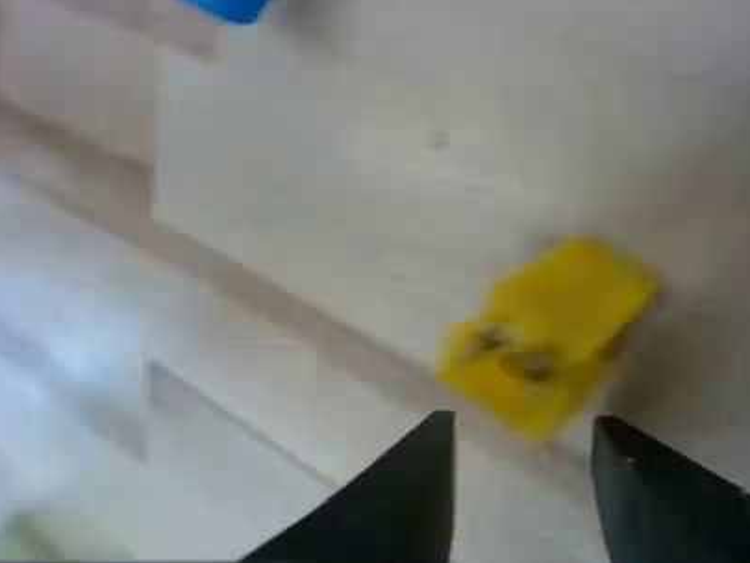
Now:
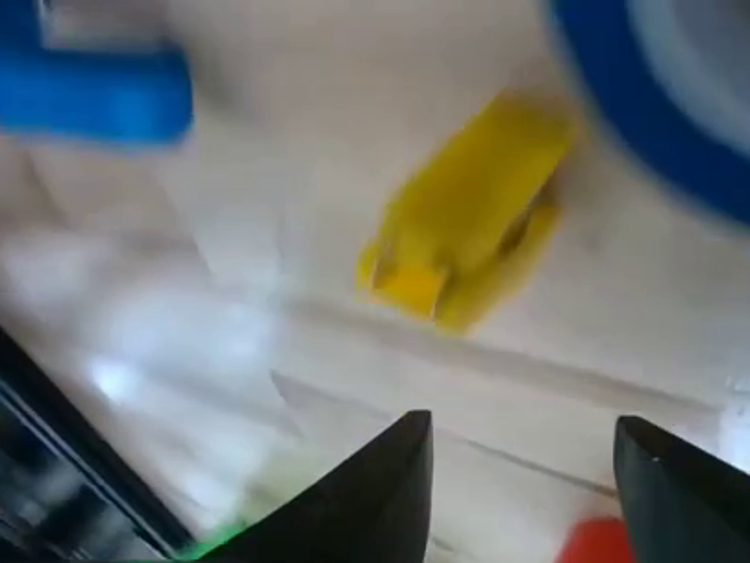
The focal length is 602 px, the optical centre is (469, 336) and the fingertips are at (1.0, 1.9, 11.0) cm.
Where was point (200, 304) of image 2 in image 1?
[107, 254]
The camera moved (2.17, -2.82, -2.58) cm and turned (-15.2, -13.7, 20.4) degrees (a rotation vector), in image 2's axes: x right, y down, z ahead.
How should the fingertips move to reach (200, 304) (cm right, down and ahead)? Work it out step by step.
In image 1: (107, 254)
Lens distortion: small
With the camera's turn undone = (107, 254) rotated by (15.2, 13.7, -20.4) degrees = (236, 206)
Shift in y = 206 - 304 = -98 px
Pixels from centre = 206 - 336 = -130 px
Depth = (focal length * move down - pixels from centre * move ahead) / shift = (602 * (-2.82) - (-130) * (-2.58)) / (-98) = (-1697.64 - 335.4) / (-98) = -2033.04 / (-98) = 20.7 cm
Right of the camera = (x - centre x) * depth / focal length = (200 - 469) * 20.7 / 602 = -9.2 cm
Down from the camera = (y - centre y) * depth / focal length = (304 - 336) * 20.7 / 602 = -1.1 cm
Offset = (right, down, depth) - fingertips = (-9.2, -1.1, 20.7) - (1.0, 1.9, 11.0) = (-10.2, -3.0, 9.7) cm
Between the fingers? no
